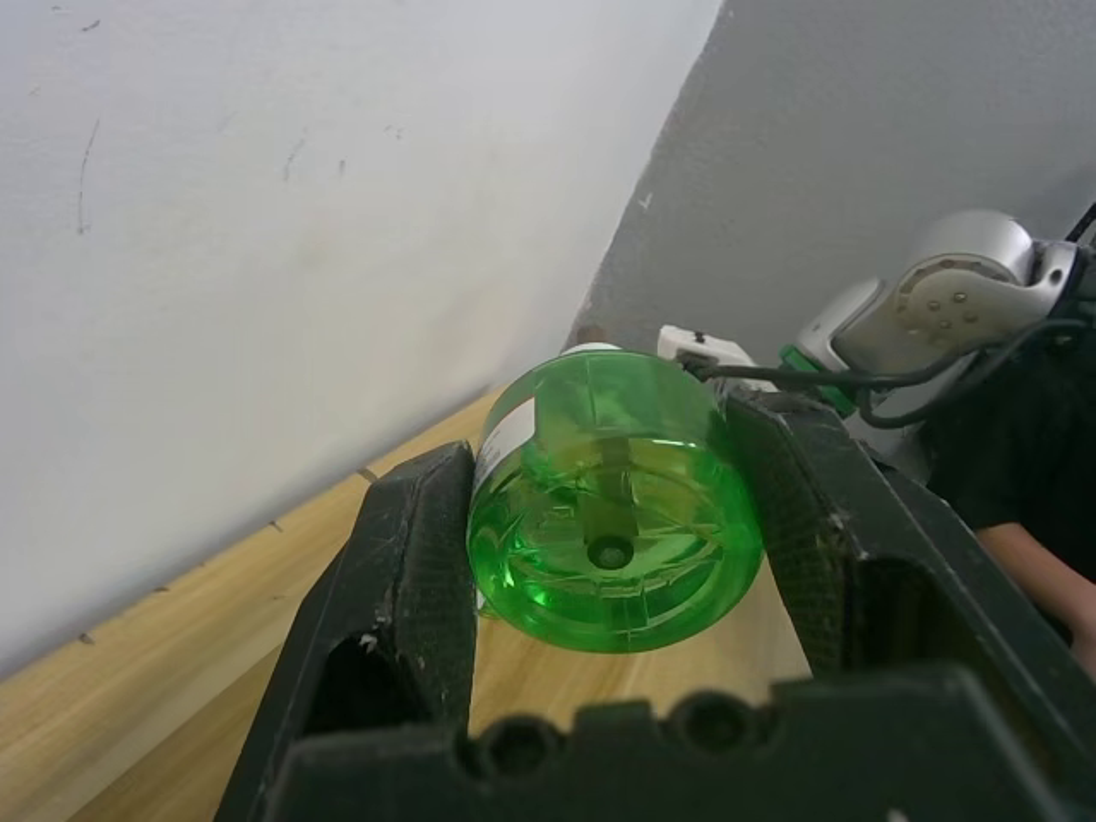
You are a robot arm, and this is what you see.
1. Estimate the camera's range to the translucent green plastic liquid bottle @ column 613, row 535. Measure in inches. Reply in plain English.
The z-distance from the camera to the translucent green plastic liquid bottle @ column 613, row 535 is 3.8 inches.
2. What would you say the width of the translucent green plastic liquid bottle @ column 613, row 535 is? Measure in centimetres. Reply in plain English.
The estimated width of the translucent green plastic liquid bottle @ column 613, row 535 is 3.8 centimetres.
